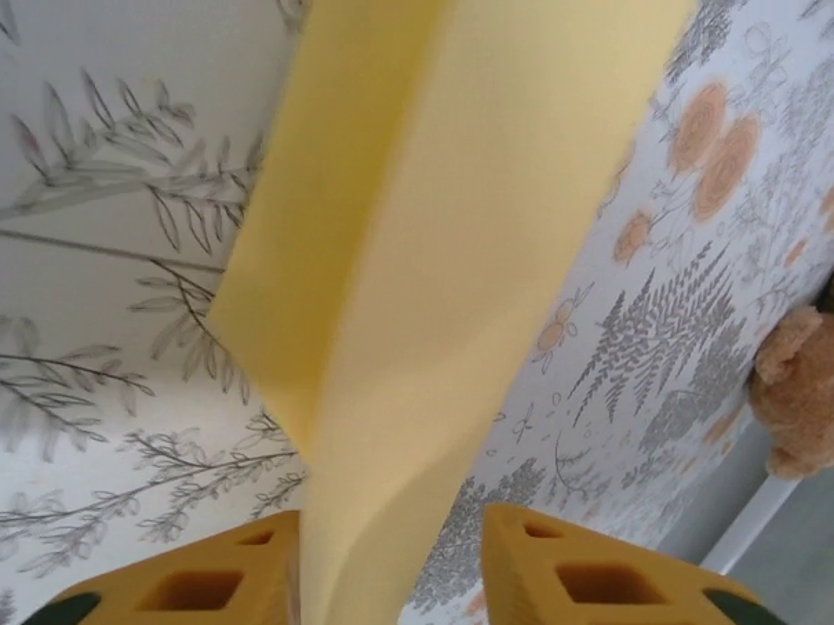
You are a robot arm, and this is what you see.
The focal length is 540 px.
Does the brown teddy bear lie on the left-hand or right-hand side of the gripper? right
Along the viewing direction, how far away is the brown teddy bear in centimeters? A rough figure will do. 40
